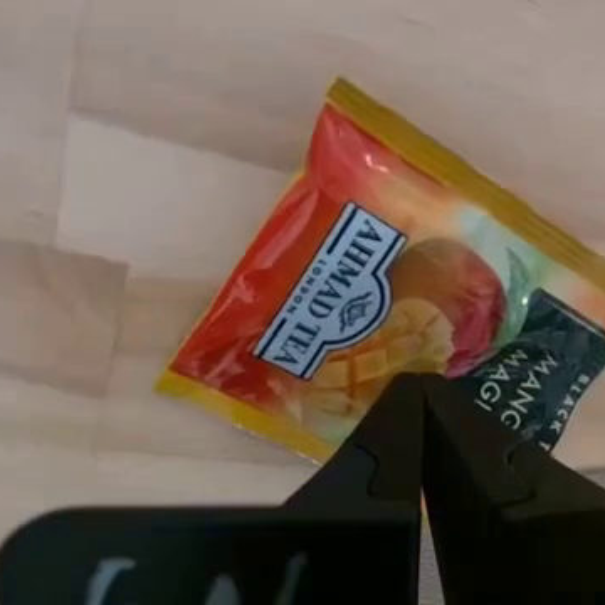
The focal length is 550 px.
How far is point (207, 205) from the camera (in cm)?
9.1
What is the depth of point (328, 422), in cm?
10.1
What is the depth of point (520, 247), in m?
0.095
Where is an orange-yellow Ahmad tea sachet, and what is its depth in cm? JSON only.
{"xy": [405, 274], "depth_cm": 9.4}
